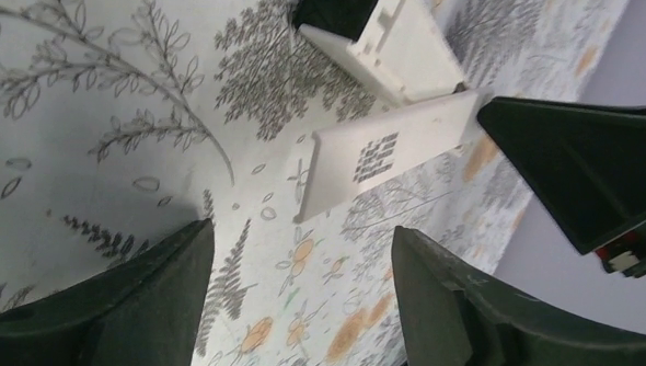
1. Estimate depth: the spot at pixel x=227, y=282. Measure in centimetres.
17.6
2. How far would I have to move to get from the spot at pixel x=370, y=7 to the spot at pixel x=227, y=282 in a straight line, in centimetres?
10.9
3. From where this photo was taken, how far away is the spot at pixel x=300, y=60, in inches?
6.0
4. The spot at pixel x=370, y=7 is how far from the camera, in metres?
0.130
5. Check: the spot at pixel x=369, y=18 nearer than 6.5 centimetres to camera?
no
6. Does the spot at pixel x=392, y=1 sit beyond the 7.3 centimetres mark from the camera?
yes
